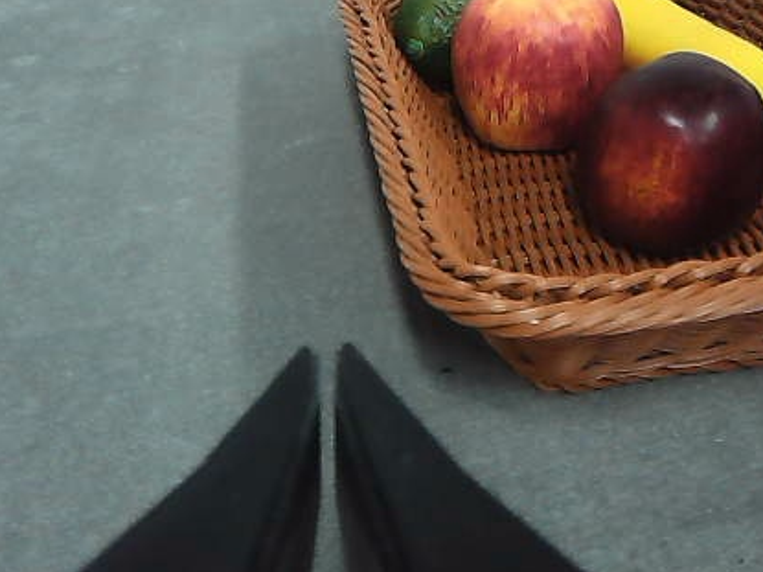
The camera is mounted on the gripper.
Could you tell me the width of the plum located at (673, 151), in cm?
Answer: Around 5.9 cm across.
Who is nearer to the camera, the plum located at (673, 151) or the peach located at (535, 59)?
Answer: The plum.
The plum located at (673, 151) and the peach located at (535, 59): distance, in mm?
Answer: Just about 73 mm.
